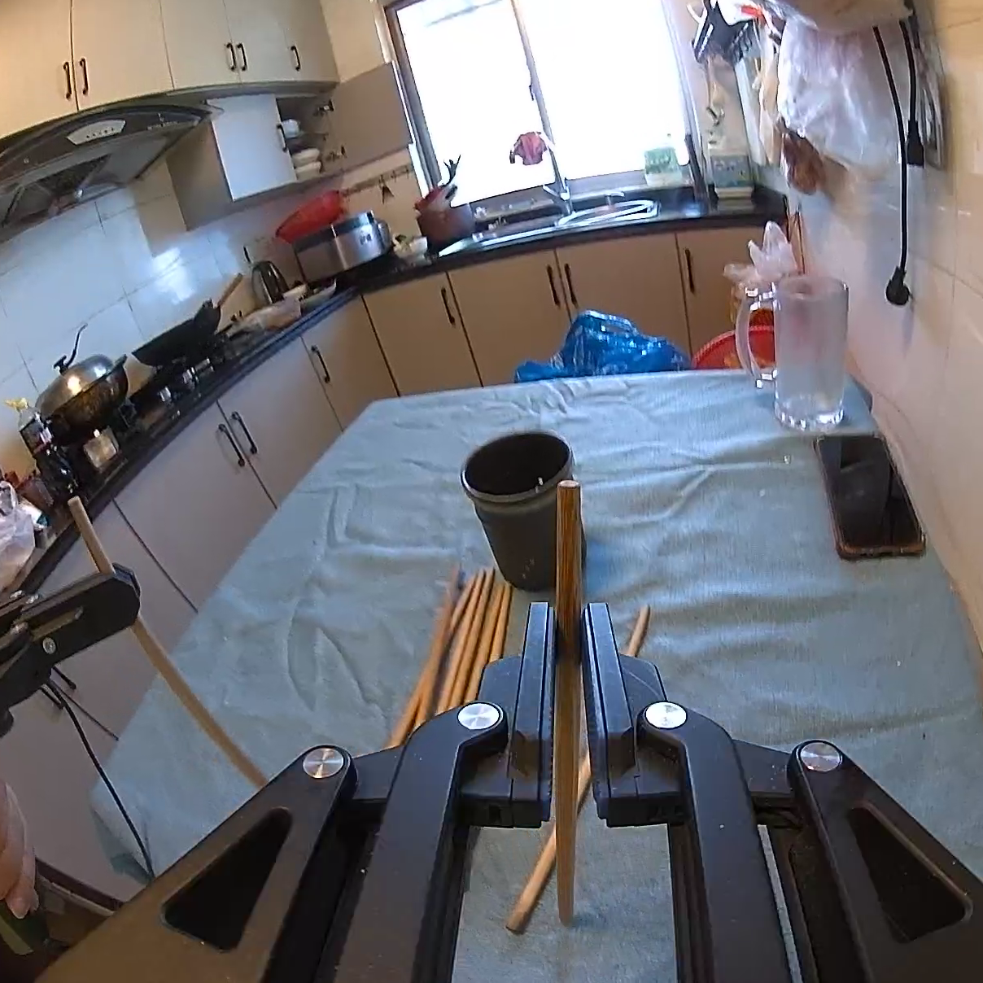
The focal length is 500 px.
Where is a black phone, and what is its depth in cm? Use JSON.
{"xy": [874, 517], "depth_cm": 35.8}
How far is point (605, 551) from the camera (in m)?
0.412
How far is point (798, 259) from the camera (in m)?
1.116
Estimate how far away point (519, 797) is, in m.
0.064
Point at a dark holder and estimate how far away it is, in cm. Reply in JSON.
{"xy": [512, 478], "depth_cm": 38.8}
